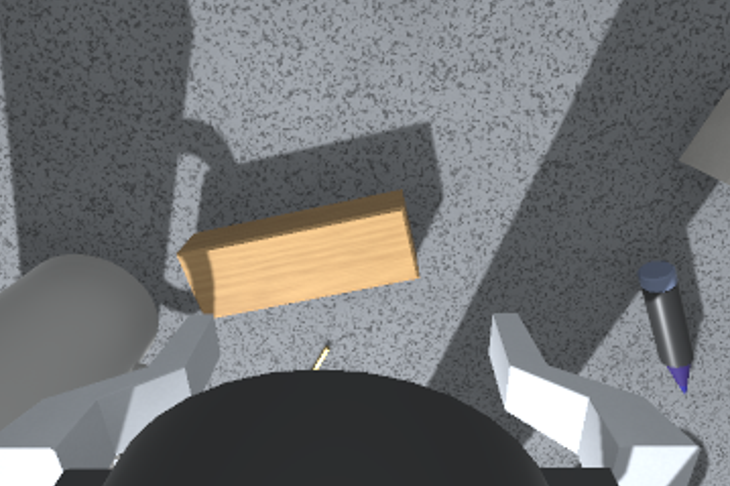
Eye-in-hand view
right shift needed to reach the marker at (667, 318)? Answer yes or no.
Yes
Give the along-axis distance from the fingertip plane to the block at (301, 255). [centimetres] Number only.
10.0
Work out where to send the fingers, relative to themselves, to reach the point at (86, 381). [centimetres]
12.4 to the left, then 7.0 down, then 5.9 forward
